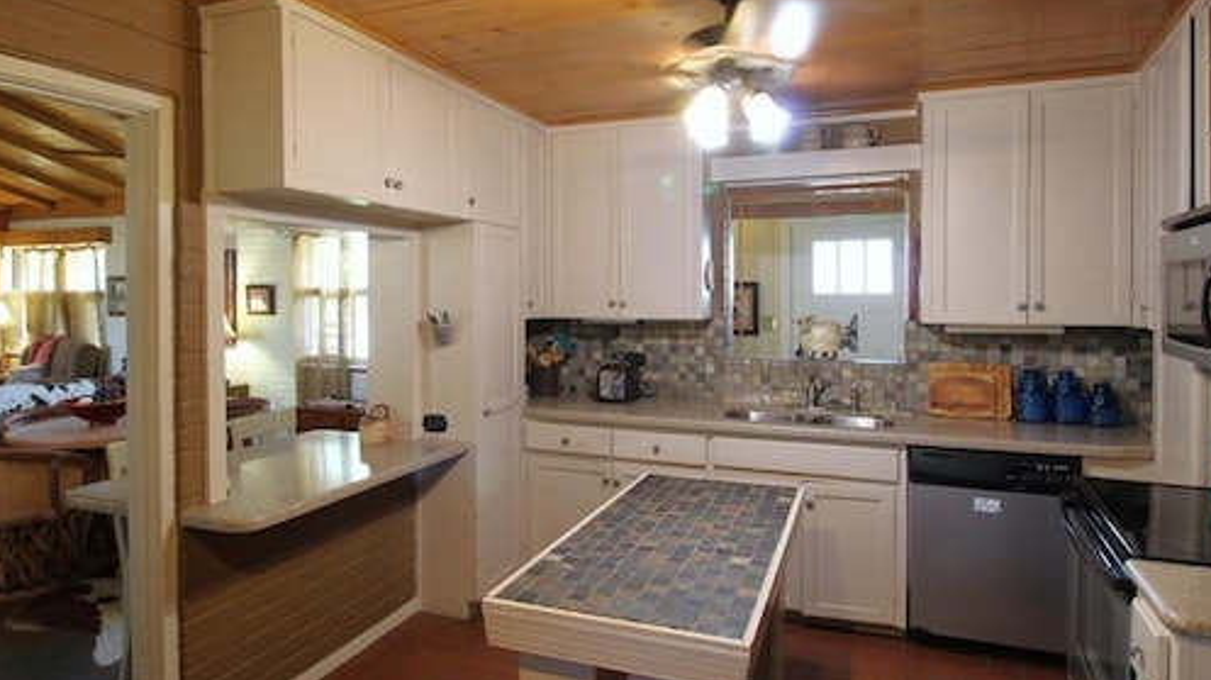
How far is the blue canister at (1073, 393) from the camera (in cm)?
316.4
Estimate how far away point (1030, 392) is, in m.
3.219
